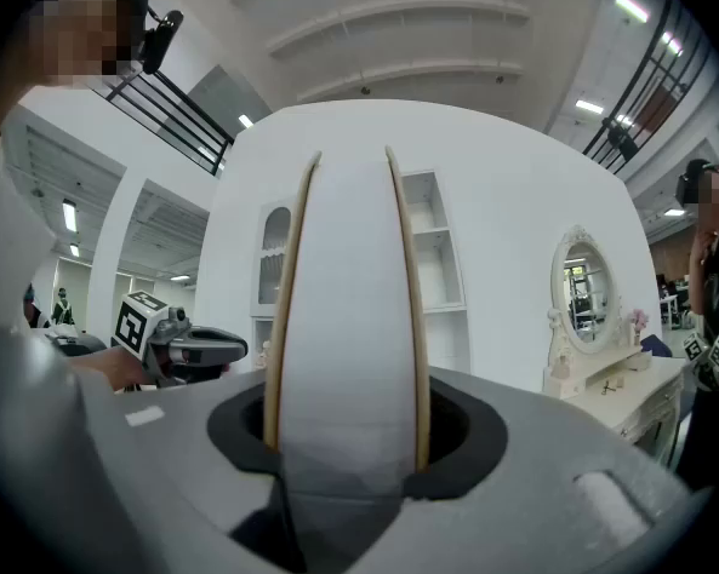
1. What distance is pixel column 234, row 132 from the camera at?
About 2029 millimeters
2. the camera and pixel column 251, row 399 more than 40 millimeters apart? Return a boolean.
True
3. Let me know the depth of pixel column 318, row 167.
About 93 millimeters
4. What depth would a depth sensor at the camera report for pixel column 307, row 422?
About 64 millimeters
